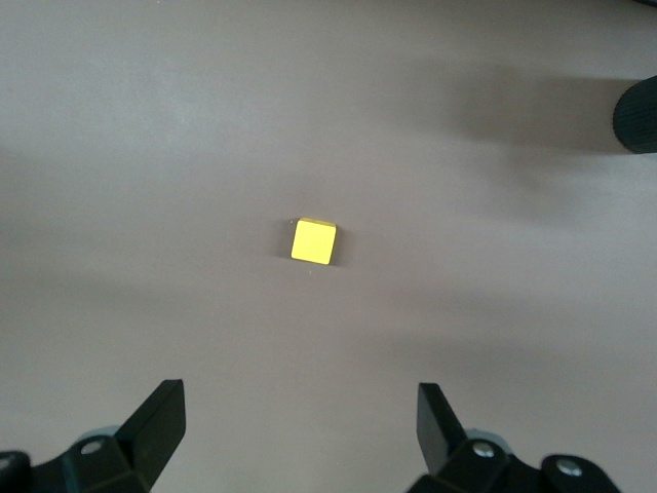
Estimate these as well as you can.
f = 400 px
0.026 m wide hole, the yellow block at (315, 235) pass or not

nope

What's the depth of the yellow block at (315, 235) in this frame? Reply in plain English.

The yellow block at (315, 235) appears at a camera distance of 50.7 cm.

